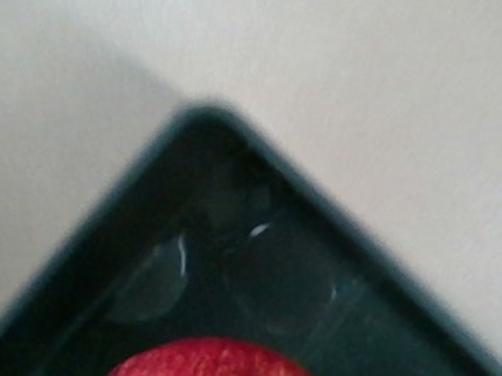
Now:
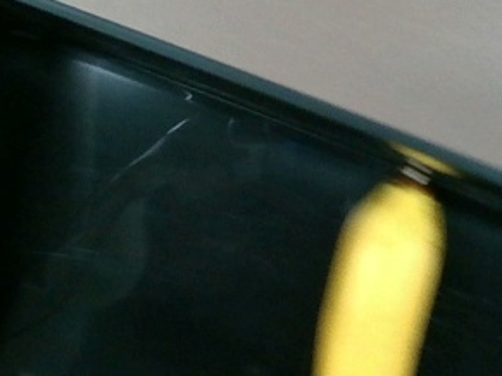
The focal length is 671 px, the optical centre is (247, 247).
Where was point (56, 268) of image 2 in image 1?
hidden
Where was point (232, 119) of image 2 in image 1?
[400, 307]
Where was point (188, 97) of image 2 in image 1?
[369, 271]
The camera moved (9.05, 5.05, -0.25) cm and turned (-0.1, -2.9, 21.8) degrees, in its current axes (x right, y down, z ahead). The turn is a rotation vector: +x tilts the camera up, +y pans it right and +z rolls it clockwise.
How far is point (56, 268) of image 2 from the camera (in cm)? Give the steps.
Match in image 1: hidden, so can't triangulate
Estimated depth ≈ 30.5 cm
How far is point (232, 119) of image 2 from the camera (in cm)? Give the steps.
Match in image 1: (400, 307)
Lens distortion: small
With the camera's turn undone = (400, 307) rotated by (0.1, 2.9, -21.8) degrees = (447, 238)
Parallax in x = 447 − 232 = 215 px
Pixels from centre = 447 − 247 = 200 px
Depth = (focal length × move right − pixels from centre × move ahead) ÷ parallax = (671 × 9.05 − 200 × (-0.25)) ÷ 215 = (6072.55 − (-50)) ÷ 215 = 6122.55 ÷ 215 = 28.5 cm
